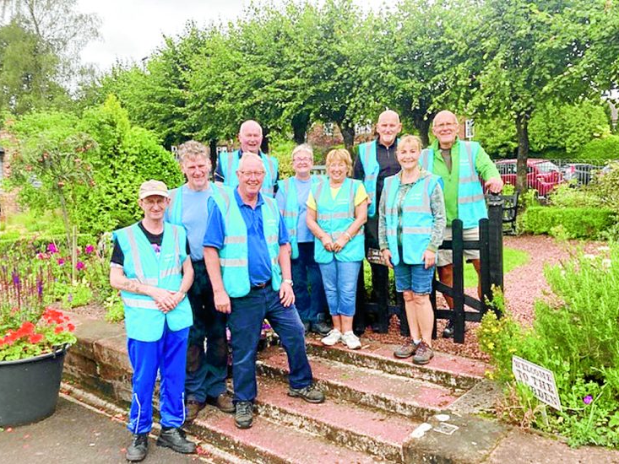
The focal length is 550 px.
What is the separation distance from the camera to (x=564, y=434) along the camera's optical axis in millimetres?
2917

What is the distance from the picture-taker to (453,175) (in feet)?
15.6

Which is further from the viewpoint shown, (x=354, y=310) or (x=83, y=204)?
(x=83, y=204)

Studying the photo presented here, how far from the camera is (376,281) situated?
5.31 metres

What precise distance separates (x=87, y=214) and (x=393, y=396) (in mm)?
7832

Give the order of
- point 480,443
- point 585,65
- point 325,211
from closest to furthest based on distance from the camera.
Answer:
point 480,443
point 325,211
point 585,65

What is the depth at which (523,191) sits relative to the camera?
16.4m

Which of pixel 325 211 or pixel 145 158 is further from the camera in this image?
pixel 145 158

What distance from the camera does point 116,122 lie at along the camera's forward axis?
34.4 feet

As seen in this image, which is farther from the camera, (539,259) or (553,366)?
(539,259)

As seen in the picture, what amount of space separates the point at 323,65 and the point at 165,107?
9.69 metres

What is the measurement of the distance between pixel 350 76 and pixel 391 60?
3012 mm

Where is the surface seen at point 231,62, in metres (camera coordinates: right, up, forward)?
(-3.28, 7.15, 23.19)

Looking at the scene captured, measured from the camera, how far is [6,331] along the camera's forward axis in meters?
4.92

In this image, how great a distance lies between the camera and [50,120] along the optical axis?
941cm

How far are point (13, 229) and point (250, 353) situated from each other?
1290 centimetres

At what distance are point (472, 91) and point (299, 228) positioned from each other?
12.9 m

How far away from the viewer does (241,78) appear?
2255 centimetres

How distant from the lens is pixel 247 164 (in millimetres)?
3944

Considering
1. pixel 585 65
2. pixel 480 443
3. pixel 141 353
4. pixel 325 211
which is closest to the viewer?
pixel 480 443

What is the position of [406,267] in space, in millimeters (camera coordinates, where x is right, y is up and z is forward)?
(805, -297, 4543)

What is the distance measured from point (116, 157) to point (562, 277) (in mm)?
8819

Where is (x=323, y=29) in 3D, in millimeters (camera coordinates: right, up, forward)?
(570, 8047, 21747)
